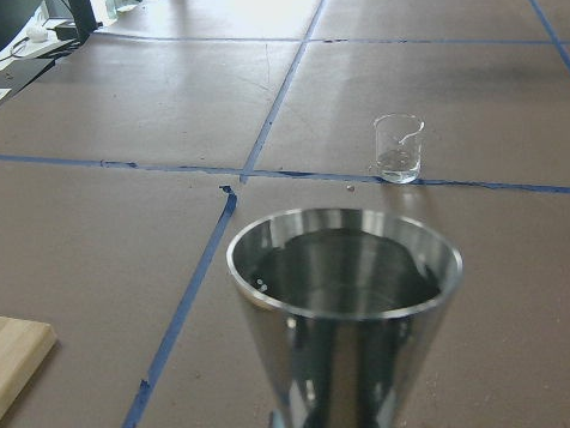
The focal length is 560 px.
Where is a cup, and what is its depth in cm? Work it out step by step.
Position in the image: (396, 163)
Edges: (376, 148), (419, 148)
Span in the image = 419 - 376 = 43 px
Real span ≈ 4.4 cm
Distance from the camera = focal length * real span / span in the image = 560 * 4.4 / 43 = 57.3 cm
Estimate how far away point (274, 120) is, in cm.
71.3
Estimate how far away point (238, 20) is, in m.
1.066
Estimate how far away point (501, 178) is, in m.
0.575
